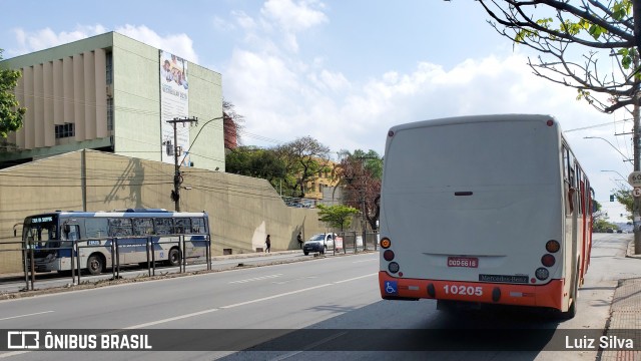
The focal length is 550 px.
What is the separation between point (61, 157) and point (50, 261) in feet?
43.6

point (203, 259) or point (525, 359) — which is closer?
point (525, 359)

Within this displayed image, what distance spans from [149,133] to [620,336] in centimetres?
4255

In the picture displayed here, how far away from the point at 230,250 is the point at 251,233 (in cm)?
418

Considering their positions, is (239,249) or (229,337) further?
(239,249)

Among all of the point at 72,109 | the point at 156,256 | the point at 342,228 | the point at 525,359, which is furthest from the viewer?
the point at 342,228

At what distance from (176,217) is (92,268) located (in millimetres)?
7181

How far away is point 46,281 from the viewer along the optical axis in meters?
20.8

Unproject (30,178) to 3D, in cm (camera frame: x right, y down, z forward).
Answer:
(-1591, -8, 2997)

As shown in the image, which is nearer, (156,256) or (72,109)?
(156,256)

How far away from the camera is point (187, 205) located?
42.3 metres

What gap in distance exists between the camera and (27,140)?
46.7 meters

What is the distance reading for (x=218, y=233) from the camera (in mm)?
45500

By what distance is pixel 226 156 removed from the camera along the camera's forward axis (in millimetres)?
70562

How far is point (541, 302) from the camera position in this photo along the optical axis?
6602mm

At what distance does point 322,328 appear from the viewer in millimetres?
8820

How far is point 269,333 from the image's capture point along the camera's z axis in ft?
27.8

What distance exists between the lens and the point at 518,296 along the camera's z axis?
668cm

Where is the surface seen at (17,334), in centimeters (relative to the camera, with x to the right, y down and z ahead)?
(-495, 251, 892)

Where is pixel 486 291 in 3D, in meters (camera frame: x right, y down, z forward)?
(2.08, 1.39, 6.87)

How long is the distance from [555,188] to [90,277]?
18628 millimetres

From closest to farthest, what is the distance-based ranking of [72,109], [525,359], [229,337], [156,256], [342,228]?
[525,359], [229,337], [156,256], [72,109], [342,228]

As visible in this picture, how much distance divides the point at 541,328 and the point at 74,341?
723 cm
